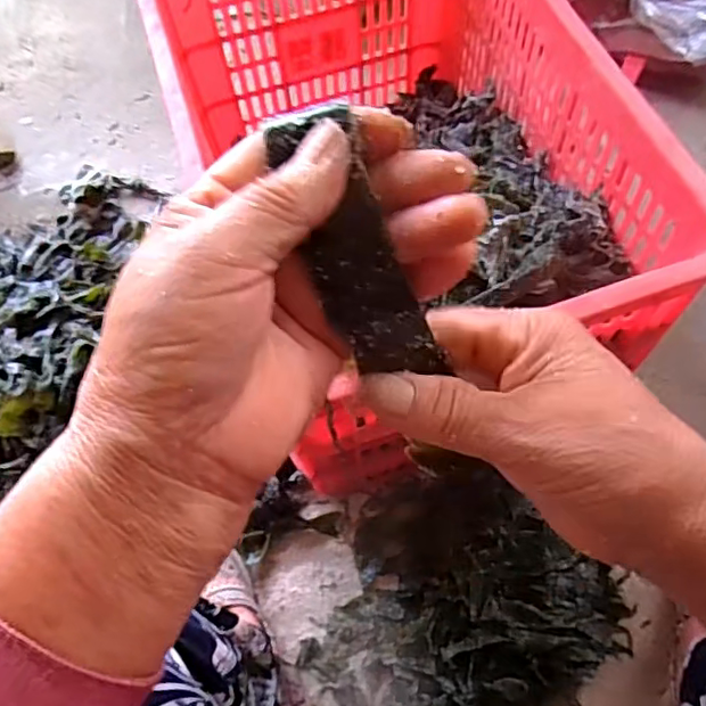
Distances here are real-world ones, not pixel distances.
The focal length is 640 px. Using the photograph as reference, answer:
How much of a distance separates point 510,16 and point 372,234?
53.7 cm

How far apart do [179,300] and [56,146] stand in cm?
90.7

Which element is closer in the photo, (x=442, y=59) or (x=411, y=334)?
(x=411, y=334)

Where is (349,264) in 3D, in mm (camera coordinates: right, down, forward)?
(-1, -27, 197)

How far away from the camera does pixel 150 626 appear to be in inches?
6.97

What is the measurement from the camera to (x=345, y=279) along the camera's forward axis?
0.198 meters

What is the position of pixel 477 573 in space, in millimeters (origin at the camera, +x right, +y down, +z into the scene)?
(114, 202, 587)

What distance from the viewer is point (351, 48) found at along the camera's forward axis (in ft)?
2.613

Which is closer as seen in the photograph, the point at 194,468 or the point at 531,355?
the point at 194,468

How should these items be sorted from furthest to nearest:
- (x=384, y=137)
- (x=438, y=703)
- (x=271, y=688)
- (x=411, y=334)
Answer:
(x=438, y=703), (x=271, y=688), (x=411, y=334), (x=384, y=137)

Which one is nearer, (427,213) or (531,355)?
(427,213)

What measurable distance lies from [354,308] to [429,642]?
47.9 cm

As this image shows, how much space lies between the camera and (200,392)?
16.7 cm

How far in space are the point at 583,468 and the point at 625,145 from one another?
411 mm

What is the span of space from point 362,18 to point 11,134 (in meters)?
0.538

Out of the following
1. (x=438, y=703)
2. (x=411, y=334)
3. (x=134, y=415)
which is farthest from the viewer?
(x=438, y=703)

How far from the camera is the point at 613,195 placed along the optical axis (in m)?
0.551

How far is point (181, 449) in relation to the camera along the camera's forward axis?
0.559 feet

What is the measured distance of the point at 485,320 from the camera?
0.213 metres

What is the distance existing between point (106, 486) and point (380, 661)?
1.628ft

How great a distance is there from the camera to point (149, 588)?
17.5 centimetres

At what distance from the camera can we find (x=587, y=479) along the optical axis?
7.25 inches

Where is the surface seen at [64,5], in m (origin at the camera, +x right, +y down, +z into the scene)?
(-0.489, -0.589, 1.085)
